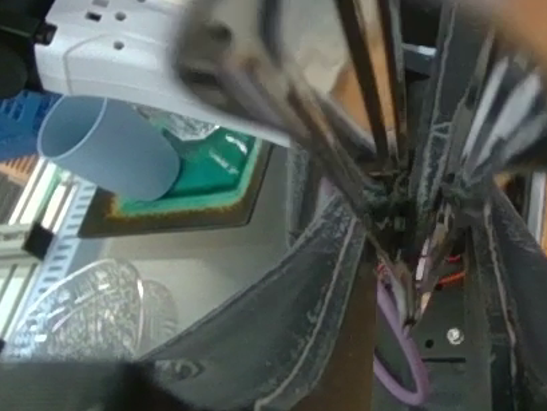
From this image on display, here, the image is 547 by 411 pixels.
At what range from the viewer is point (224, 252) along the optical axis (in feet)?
2.399

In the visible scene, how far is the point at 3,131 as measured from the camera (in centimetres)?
195.2

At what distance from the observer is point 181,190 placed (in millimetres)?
798

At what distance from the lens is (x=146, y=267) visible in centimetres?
78.0

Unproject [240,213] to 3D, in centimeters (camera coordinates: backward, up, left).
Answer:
(-73.1, -0.5, 2.4)

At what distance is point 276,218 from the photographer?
0.713m

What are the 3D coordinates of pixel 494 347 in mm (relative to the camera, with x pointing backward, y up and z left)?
(-77, -13, -20)

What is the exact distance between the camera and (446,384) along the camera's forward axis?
552 millimetres

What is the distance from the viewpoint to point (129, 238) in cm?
81.4

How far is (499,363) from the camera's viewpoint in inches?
2.80

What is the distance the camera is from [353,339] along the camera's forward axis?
9.3cm

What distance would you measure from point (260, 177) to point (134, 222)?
0.457 ft

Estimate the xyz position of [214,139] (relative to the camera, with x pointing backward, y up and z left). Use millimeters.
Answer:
(-802, 61, 50)
